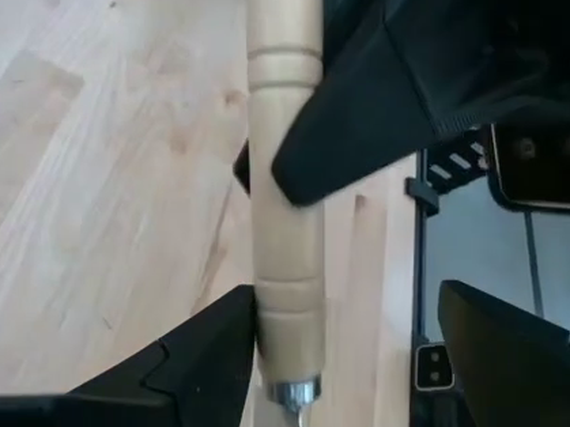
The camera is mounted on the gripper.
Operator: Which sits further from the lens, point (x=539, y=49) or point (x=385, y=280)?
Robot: point (x=385, y=280)
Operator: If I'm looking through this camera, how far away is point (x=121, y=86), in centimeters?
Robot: 38.3
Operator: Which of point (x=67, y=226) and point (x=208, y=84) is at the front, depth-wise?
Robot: point (x=67, y=226)
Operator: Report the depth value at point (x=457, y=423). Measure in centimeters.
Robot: 39.4
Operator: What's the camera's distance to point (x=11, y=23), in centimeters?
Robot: 35.1
